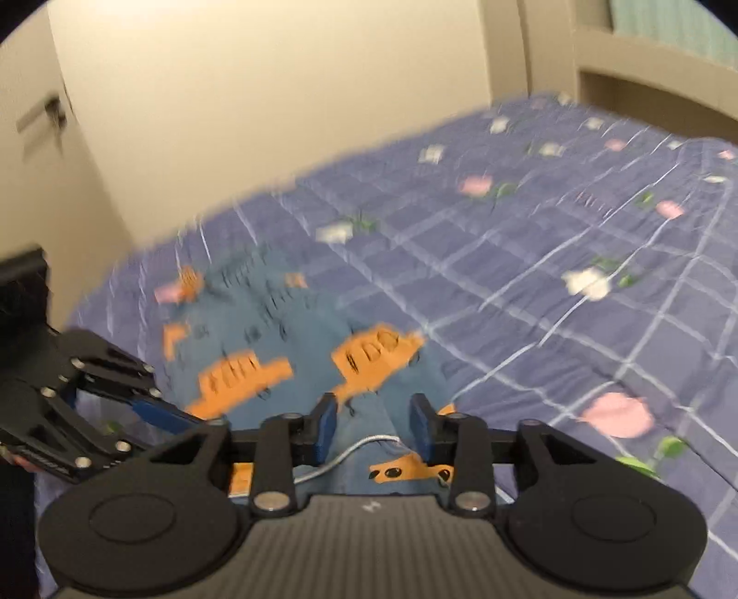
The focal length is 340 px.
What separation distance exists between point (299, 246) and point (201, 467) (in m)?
0.365

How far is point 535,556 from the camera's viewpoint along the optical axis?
0.039 metres

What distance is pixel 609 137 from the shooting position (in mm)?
575

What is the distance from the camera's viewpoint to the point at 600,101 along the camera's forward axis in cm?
114.5

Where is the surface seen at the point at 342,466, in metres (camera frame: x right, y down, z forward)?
(-0.018, 0.086, 0.185)

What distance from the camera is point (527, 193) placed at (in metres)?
0.404

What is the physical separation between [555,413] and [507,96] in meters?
1.887

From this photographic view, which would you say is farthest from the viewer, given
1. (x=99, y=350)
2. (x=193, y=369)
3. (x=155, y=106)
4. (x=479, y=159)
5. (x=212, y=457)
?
(x=155, y=106)

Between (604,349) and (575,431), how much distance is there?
76 mm

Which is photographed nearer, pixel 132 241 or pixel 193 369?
pixel 193 369

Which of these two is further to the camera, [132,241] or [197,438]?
[132,241]

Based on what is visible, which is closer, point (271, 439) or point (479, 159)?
point (271, 439)

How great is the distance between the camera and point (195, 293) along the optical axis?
360mm

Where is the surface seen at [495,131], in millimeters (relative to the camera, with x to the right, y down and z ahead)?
(267, -412, 637)

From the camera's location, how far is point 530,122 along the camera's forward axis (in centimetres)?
68.1

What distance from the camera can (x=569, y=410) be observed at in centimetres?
18.1

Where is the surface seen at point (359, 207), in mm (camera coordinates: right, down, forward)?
(-19, -152, 452)

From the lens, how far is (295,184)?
574mm

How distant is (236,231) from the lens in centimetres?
47.3

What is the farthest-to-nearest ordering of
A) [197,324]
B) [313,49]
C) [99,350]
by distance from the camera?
[313,49]
[197,324]
[99,350]

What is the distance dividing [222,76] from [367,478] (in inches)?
51.94

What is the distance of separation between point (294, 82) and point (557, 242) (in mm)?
1232

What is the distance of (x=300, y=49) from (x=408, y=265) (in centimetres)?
122.7
